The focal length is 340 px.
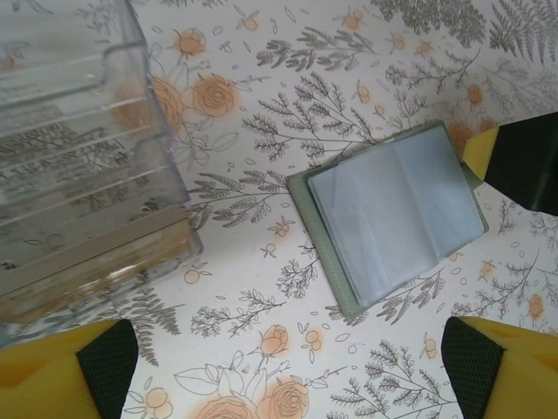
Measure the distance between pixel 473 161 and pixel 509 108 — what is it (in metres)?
0.15

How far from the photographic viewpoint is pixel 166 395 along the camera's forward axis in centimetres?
18.5

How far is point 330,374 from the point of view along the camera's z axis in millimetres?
222

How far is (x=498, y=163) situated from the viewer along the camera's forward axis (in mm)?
215

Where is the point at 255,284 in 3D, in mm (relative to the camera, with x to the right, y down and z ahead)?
(-16, 46, 213)

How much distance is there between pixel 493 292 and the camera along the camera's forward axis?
0.29 meters

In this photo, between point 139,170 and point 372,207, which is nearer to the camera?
point 139,170

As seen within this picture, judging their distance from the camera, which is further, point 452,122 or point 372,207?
point 452,122

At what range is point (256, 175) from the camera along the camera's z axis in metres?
0.23

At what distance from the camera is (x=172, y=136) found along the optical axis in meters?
0.21

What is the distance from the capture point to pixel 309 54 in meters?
0.26

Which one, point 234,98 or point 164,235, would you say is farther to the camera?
point 234,98

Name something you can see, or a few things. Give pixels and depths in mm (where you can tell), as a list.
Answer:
- clear plastic case (79, 148)
- tan-orange credit card (97, 263): 142 mm

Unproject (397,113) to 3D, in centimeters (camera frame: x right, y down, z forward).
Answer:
(9.5, -7.9, 27.9)

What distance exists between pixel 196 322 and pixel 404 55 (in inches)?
10.66

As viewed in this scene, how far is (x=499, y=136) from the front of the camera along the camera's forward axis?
8.43 inches

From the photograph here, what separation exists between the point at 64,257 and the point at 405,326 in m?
0.22

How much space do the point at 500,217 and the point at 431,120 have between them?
0.11 m
